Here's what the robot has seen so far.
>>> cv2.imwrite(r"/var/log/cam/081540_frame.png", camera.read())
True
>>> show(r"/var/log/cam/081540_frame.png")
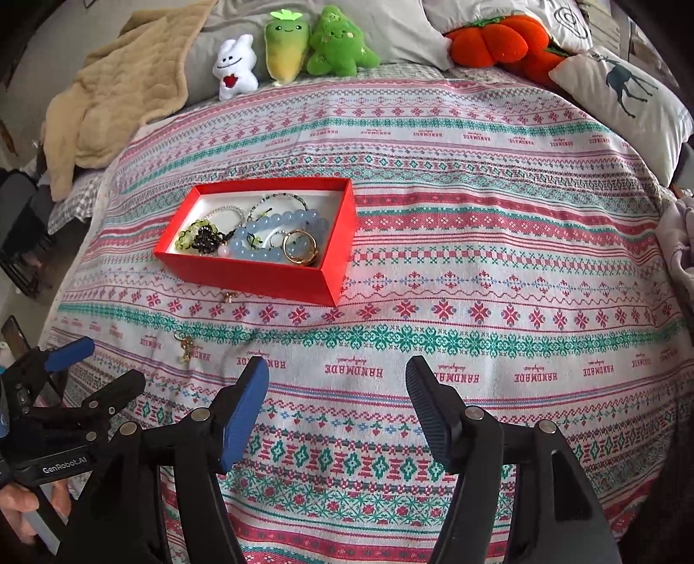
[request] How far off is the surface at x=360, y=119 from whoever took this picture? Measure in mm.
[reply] approx. 329 mm
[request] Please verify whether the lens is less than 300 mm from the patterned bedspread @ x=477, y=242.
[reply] yep
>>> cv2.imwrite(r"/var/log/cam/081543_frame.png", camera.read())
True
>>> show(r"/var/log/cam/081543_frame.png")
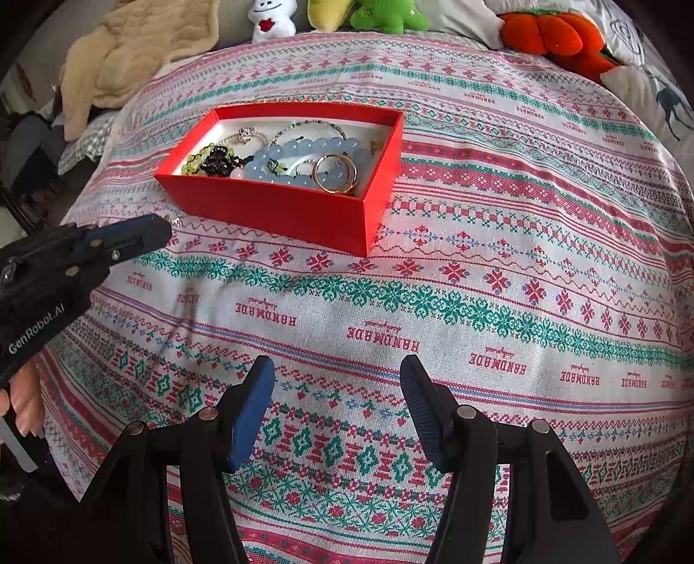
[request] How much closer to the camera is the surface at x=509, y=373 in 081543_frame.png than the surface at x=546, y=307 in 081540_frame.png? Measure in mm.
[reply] 49 mm
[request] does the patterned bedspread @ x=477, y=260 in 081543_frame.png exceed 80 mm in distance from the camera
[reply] yep
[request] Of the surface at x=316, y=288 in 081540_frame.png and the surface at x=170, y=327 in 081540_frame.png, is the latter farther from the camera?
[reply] yep
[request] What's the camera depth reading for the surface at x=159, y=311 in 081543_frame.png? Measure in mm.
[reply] approx. 174 mm
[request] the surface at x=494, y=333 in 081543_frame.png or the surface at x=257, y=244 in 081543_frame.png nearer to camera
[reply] the surface at x=494, y=333 in 081543_frame.png
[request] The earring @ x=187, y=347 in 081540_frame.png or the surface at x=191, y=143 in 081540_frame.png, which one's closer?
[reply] the earring @ x=187, y=347 in 081540_frame.png
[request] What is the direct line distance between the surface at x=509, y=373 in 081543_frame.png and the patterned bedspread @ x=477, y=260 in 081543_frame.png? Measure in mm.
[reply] approx. 74 mm
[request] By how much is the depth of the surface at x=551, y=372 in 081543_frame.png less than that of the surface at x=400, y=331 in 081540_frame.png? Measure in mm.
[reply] 62 mm
